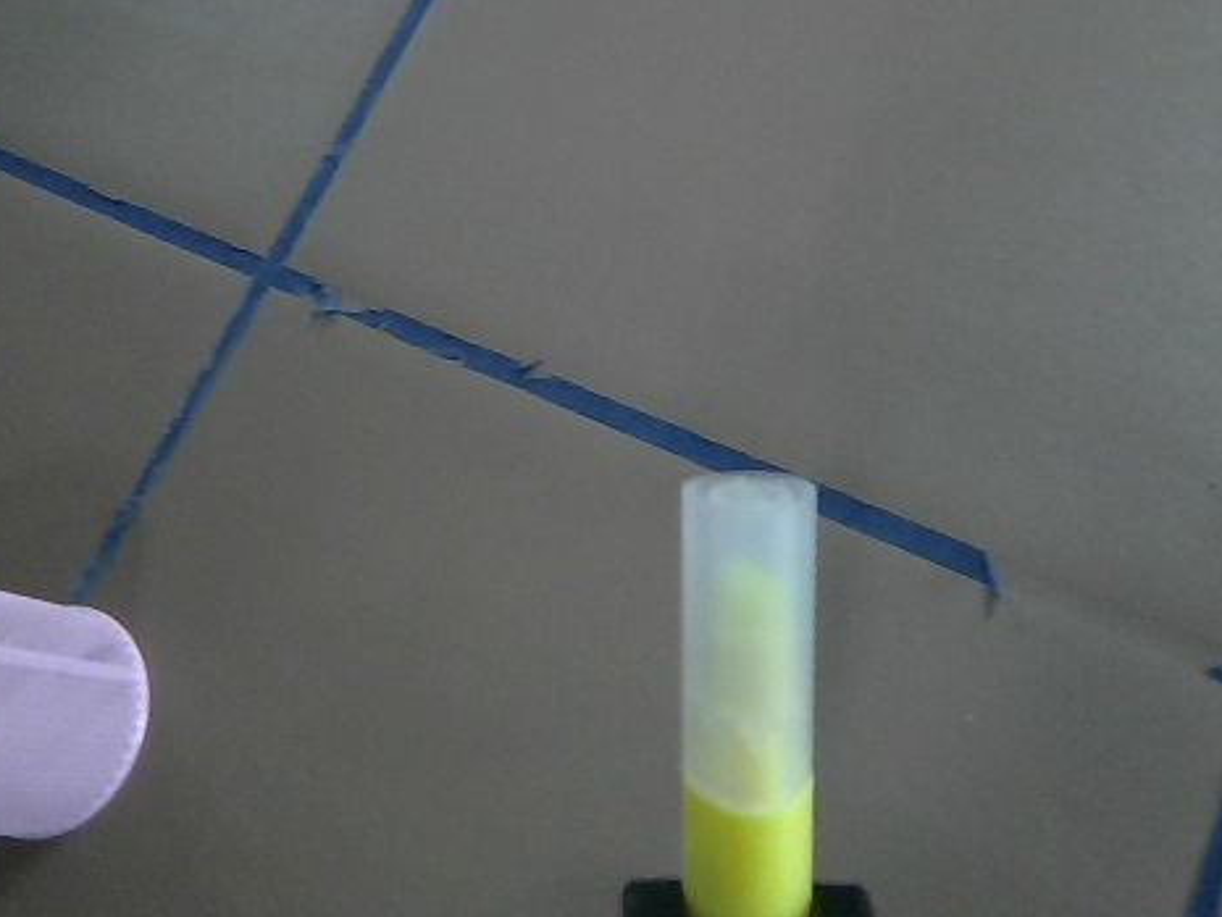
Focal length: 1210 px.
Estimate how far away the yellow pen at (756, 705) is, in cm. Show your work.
True size ≈ 1.5 cm
Edge pixels: (684, 705), (810, 705)
Apparent size = 810 − 684 = 126 px
Distance = focal length × true size ÷ apparent size = 1210 × 1.5 ÷ 126 = 14.4 cm
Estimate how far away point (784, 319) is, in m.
0.441
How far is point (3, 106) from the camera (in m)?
0.583
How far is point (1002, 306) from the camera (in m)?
0.423
